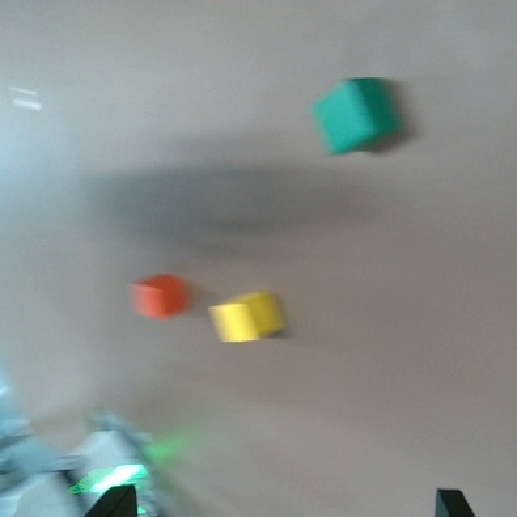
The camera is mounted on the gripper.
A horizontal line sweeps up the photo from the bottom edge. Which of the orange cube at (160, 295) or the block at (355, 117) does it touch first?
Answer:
the orange cube
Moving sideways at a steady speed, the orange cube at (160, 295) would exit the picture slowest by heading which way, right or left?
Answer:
right
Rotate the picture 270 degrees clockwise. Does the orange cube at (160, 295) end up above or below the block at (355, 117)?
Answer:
below
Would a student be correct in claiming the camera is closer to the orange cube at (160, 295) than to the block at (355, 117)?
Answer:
no
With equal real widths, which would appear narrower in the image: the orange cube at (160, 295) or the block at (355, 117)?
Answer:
the orange cube
